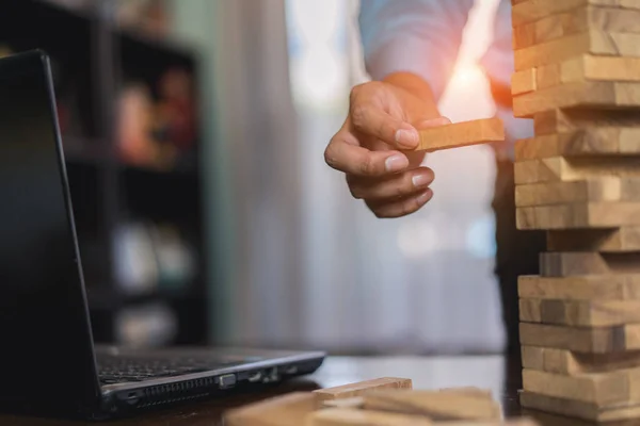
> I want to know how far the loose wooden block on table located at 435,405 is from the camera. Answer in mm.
Around 609 mm
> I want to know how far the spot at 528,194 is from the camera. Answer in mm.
Around 681 mm
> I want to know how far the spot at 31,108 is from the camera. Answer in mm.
Around 697 mm
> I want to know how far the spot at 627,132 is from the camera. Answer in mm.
Around 659 mm
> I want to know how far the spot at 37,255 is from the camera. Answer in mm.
Around 711 mm
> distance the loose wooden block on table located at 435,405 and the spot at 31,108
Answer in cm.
Around 29.1 cm
